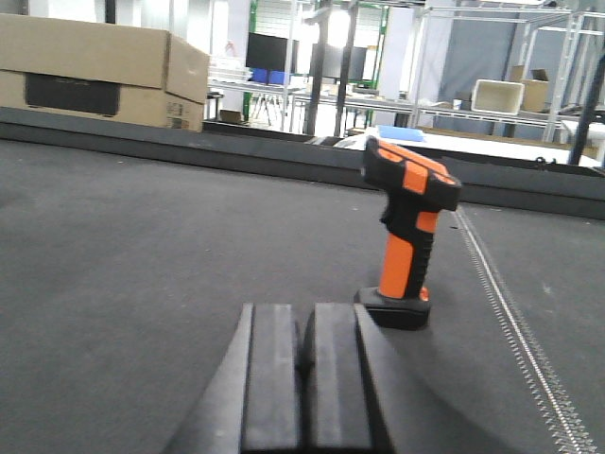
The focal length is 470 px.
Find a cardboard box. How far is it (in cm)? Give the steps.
Position in the image: (129, 75)
Edge pixels: (96, 117), (106, 24)
Size in pixels = √((106 - 96)² + (117 - 24)²) = 94 px
Real size ≈ 20.8 cm
Depth = focal length × real size / size in pixels = 470 × 20.8 / 94 = 104.0 cm
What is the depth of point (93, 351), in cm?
39.0
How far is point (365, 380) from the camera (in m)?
0.09
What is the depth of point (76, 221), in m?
0.68
